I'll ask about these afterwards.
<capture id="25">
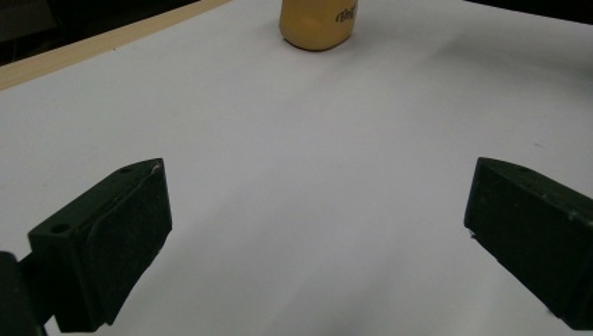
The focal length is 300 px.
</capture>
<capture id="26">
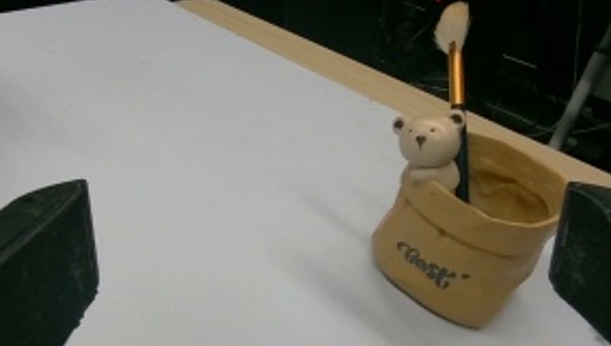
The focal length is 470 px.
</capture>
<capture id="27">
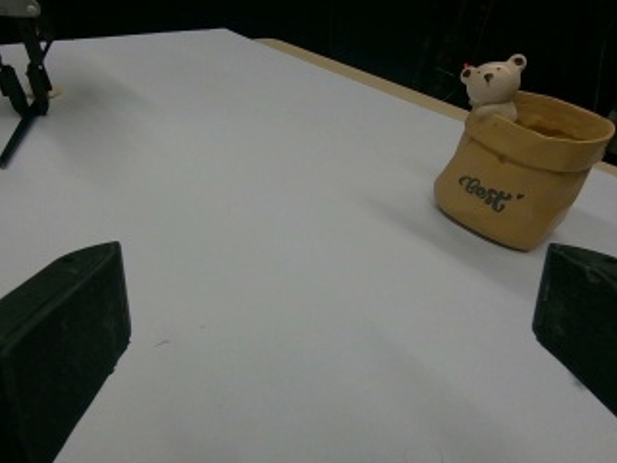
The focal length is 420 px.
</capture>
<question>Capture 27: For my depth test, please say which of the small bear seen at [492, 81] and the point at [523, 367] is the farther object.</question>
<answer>the small bear seen at [492, 81]</answer>
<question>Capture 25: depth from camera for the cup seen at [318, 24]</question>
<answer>29.2 centimeters</answer>
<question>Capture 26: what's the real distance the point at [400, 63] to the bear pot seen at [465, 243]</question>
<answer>178.0 centimeters</answer>
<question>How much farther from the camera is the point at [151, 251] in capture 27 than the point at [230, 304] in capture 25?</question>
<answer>9.3 centimeters</answer>
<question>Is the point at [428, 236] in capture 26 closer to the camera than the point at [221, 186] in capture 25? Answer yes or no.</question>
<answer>no</answer>
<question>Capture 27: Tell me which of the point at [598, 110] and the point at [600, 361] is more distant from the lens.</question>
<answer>the point at [598, 110]</answer>
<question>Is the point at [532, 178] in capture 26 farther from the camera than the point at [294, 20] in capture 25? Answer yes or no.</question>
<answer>no</answer>
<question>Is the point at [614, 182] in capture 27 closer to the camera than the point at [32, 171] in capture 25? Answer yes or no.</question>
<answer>no</answer>
